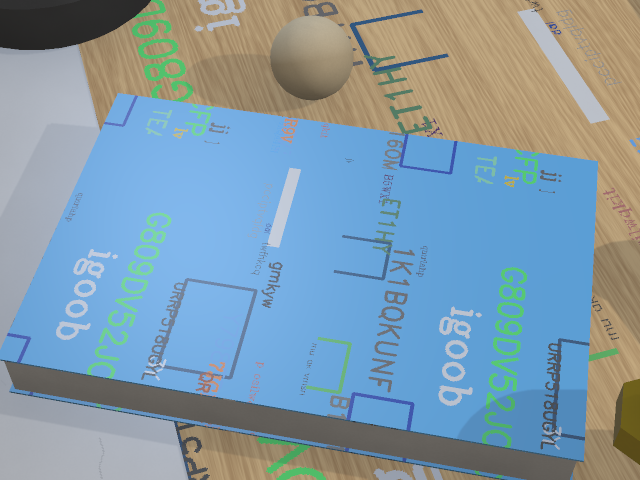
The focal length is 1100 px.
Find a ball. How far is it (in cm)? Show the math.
Location: (311, 57)
Edges: (311, 16), (311, 99)
Size in pixels = 99 - 16 = 83 px
Physical size ≈ 4.1 cm
Depth = focal length · physical size / size in pixels = 1100 · 4.1 / 83 = 54.3 cm
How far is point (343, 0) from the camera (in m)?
0.63
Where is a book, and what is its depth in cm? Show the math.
Location: (321, 289)
Edges: (47, 248), (589, 326)
Size in pixels = √((589 - 47)² + (326 - 248)²) = 548 px
Physical size ≈ 23.3 cm
Depth = focal length · physical size / size in pixels = 1100 · 23.3 / 548 = 46.8 cm
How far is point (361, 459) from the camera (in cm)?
44.1
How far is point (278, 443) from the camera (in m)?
0.45
